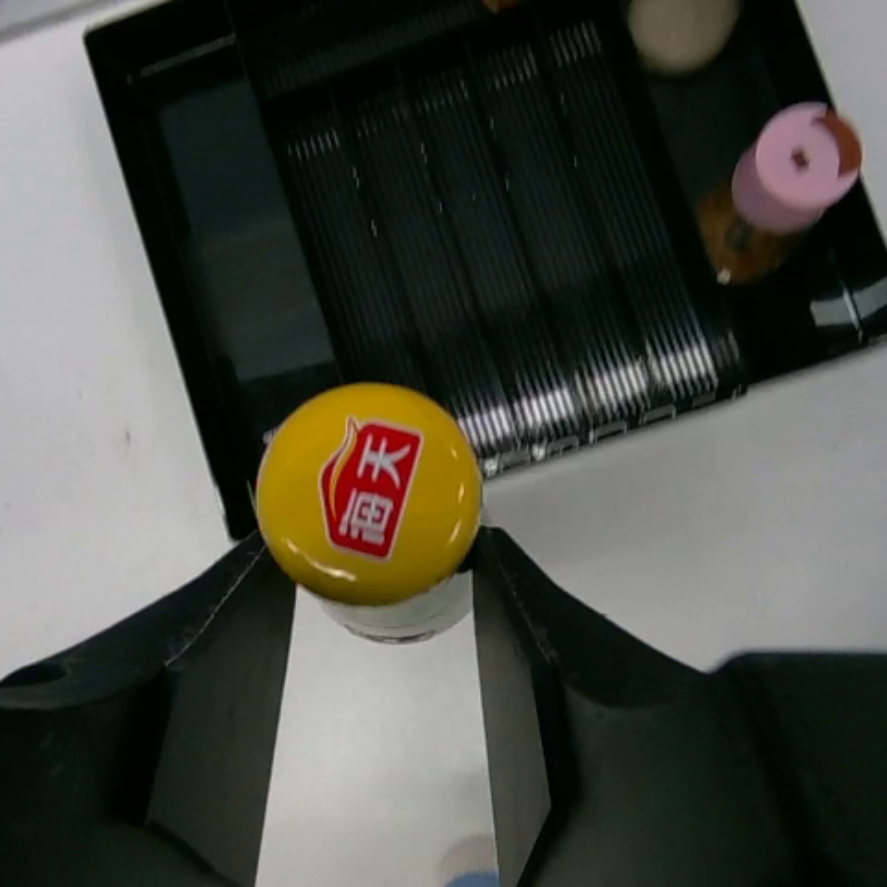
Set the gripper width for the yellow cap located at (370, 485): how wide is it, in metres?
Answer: 0.033 metres
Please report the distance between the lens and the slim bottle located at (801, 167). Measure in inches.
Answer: 12.9 inches
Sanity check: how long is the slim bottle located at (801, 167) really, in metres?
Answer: 0.104 metres
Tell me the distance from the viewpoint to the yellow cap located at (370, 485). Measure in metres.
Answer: 0.103 metres
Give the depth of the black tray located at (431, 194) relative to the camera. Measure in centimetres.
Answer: 44.3 centimetres
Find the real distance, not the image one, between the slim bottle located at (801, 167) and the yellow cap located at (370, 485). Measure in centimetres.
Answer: 32.0 centimetres
